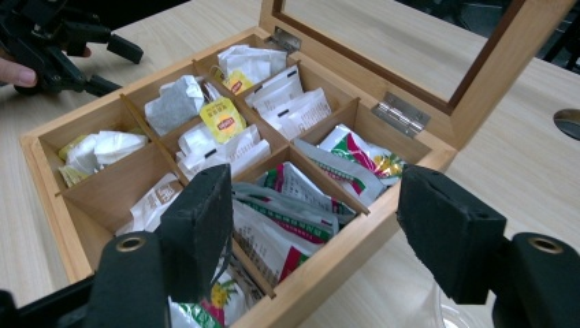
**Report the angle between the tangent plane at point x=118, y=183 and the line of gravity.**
~1 degree.

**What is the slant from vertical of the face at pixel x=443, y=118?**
~25 degrees.

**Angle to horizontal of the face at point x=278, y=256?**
~59 degrees.

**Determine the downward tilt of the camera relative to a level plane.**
~53 degrees.

